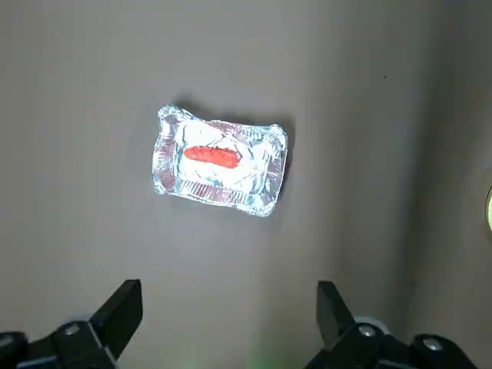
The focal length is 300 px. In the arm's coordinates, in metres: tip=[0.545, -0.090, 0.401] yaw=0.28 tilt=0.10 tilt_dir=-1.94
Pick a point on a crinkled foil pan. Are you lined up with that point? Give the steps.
Crinkled foil pan: pixel (270, 179)
Spot straight below the gripper: (259, 172)
Offset right in the picture ≈ 0.021 m
Offset up in the picture ≈ -0.010 m
Picture right, in the arm's axes = (cos(yaw), sin(yaw)) = (cos(0.28), sin(0.28)) = (0.961, 0.276)
Picture up, in the arm's axes = (-sin(yaw), cos(yaw)) = (-0.276, 0.961)
Move = offset right × picture right + offset up × picture up = 0.021 × (0.961, 0.276) + (-0.010) × (-0.276, 0.961) = (0.023, -0.004) m
Target = tip + move = (0.545, -0.090) + (0.023, -0.004) = (0.568, -0.094) m
Length of the move = √(0.023² + (-0.004)²) = 0.023 m
Lined up (within 0.02 m)? 0.023 ≥ 0.02, so no
